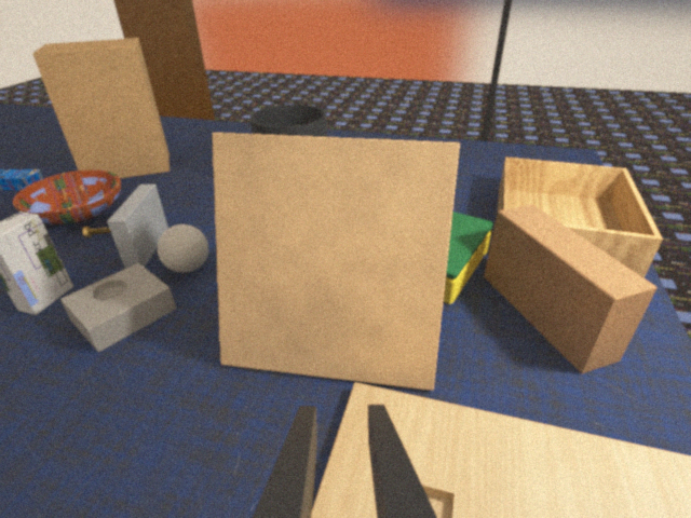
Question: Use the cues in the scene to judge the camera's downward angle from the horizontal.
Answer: ~35 deg.

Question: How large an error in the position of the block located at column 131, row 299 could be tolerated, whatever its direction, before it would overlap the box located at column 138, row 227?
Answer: ~21 mm.

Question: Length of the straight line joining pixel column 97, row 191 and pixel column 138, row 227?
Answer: ~167 mm.

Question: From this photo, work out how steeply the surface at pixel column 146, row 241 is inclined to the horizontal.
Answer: ~90 deg.

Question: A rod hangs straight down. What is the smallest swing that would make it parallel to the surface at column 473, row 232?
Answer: ~90 deg.

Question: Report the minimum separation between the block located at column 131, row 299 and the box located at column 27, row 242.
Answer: ~32 mm.

